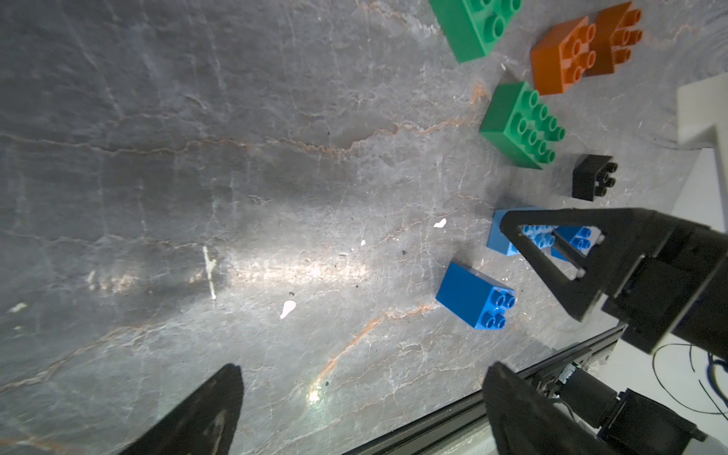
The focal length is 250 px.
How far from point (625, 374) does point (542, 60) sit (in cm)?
76.0

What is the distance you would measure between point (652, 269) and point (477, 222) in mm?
98

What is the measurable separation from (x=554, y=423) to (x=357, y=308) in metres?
0.12

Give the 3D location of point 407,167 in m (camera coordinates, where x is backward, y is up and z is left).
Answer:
(-0.155, 0.036, -0.028)

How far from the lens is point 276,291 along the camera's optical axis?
0.14 meters

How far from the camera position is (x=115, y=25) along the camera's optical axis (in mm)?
81

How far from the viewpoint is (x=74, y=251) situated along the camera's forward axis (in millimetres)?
92

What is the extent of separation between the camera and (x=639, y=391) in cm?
56.4

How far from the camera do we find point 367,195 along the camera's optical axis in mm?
147

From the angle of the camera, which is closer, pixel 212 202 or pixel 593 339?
pixel 212 202

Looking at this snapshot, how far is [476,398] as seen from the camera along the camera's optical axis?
302 millimetres

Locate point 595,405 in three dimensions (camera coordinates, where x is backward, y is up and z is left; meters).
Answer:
(-0.378, -0.244, -0.350)

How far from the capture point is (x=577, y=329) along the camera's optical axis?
429 mm

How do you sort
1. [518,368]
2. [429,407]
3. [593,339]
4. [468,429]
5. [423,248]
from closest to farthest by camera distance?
[423,248], [429,407], [468,429], [518,368], [593,339]

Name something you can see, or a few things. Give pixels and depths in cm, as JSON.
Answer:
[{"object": "orange-brown brick", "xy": [563, 55], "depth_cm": 16.7}, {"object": "black brick", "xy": [592, 177], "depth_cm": 24.6}]

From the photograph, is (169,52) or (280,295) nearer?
(169,52)

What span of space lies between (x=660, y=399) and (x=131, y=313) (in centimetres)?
90.4

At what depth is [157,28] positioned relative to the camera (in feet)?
0.28
